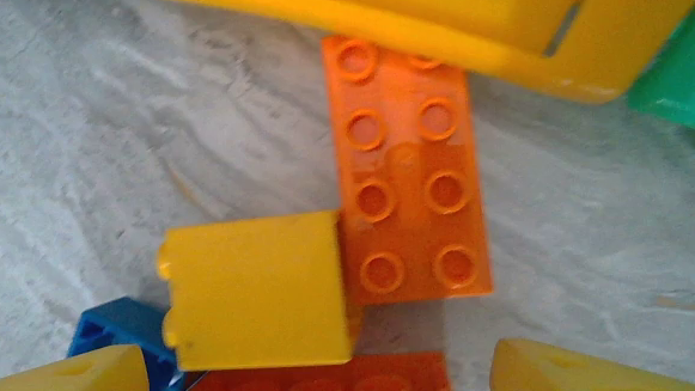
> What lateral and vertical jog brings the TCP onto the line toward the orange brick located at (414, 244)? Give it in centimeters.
2.1 centimeters right and 1.6 centimeters up
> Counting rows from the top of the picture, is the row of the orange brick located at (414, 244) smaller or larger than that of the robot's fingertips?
smaller
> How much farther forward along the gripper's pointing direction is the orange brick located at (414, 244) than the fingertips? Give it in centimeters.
1.9 centimeters
